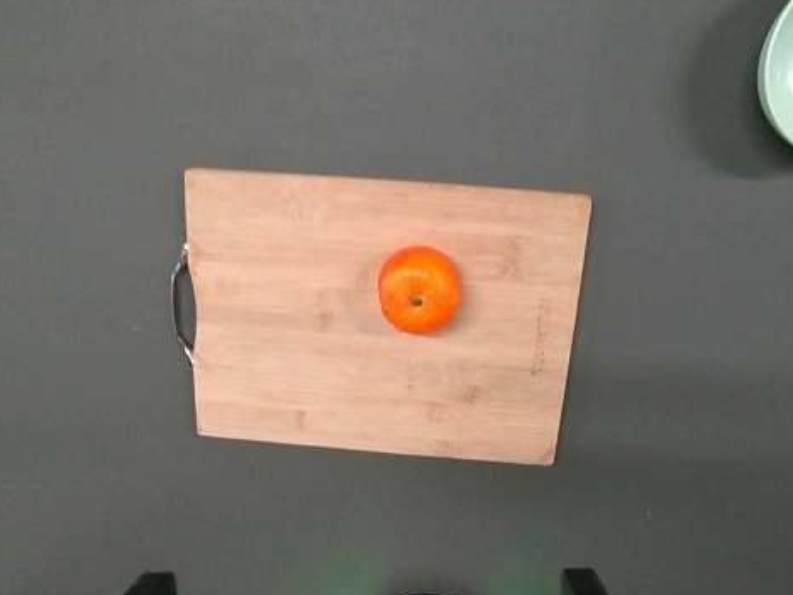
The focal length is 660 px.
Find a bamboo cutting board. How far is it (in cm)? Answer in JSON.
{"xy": [300, 365], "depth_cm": 58.0}
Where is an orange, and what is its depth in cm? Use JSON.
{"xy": [417, 277], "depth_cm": 49.6}
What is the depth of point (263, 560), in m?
0.66
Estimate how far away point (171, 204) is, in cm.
55.4
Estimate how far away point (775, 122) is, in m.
0.46
